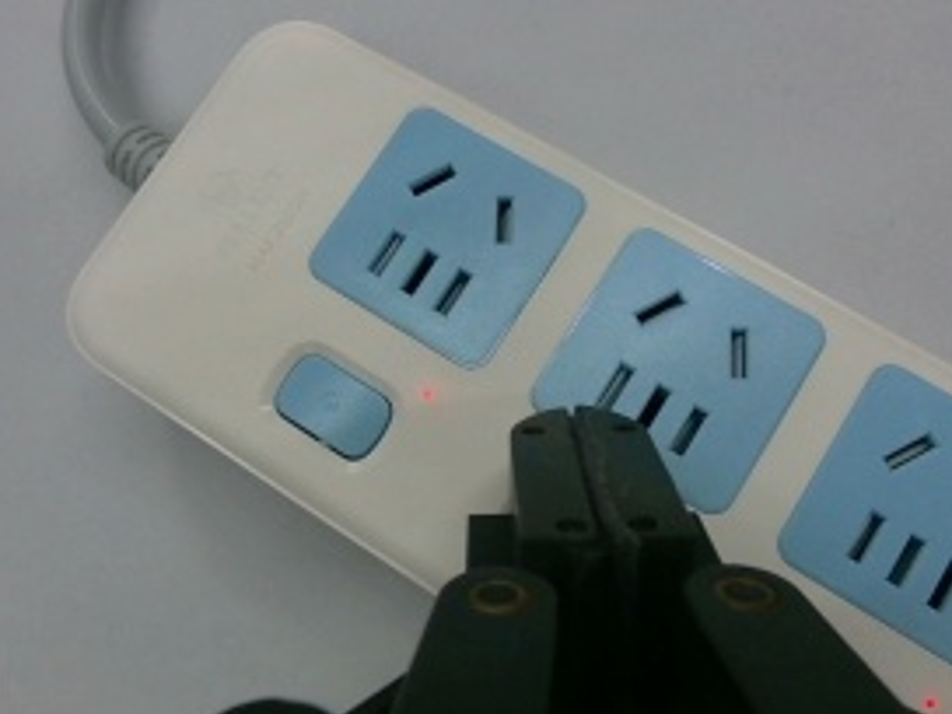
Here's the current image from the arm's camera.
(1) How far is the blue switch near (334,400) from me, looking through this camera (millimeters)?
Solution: 118 millimeters, roughly.
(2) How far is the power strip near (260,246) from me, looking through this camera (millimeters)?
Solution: 124 millimeters, roughly.
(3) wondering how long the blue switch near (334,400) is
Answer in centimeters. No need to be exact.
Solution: Roughly 2 centimeters at its longest.
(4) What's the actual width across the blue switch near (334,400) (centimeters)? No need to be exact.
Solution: Somewhere near 1 centimeter.
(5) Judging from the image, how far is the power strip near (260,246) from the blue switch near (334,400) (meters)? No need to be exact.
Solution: My estimate is 0.03 meters.
